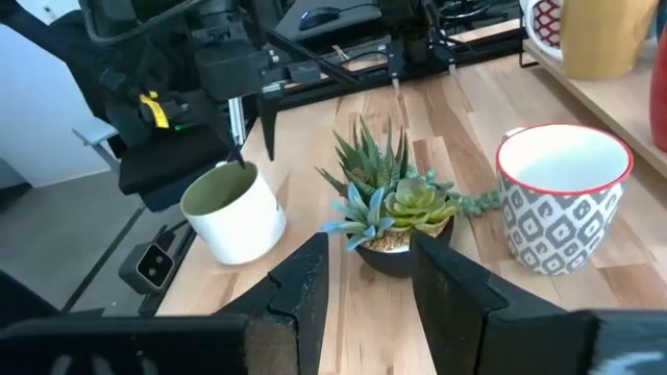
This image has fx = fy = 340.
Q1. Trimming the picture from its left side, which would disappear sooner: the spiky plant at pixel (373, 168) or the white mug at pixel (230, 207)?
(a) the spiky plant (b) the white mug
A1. b

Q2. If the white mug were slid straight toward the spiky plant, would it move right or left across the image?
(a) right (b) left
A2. a

